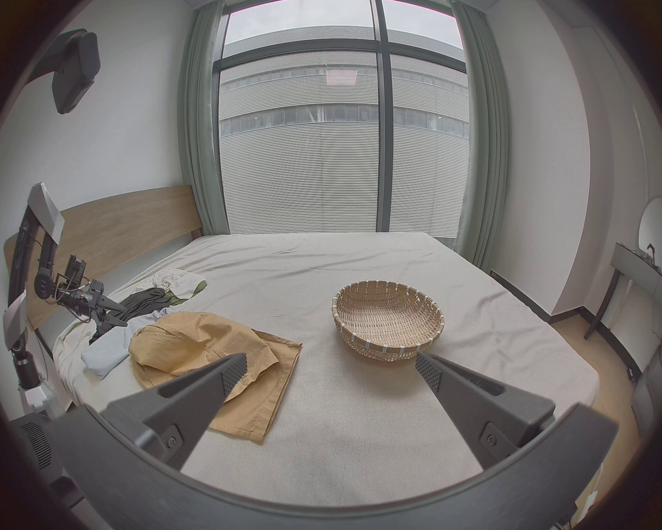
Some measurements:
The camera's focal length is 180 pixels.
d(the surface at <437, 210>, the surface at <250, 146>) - 5 ft
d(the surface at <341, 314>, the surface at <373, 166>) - 4 ft
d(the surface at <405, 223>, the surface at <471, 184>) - 2 ft
